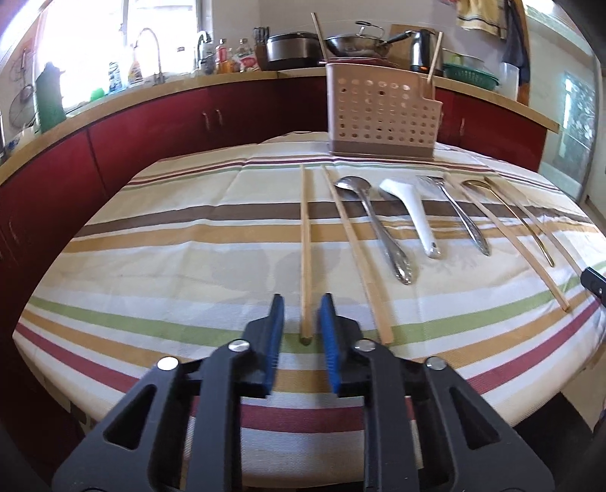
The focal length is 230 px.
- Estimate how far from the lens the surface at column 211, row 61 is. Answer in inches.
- 36 in
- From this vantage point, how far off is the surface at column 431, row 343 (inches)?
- 4 in
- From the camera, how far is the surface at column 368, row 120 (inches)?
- 12 in
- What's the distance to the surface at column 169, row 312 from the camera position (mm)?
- 129 mm
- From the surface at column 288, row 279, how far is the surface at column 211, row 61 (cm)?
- 138 cm
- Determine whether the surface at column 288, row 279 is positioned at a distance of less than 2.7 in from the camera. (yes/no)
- no
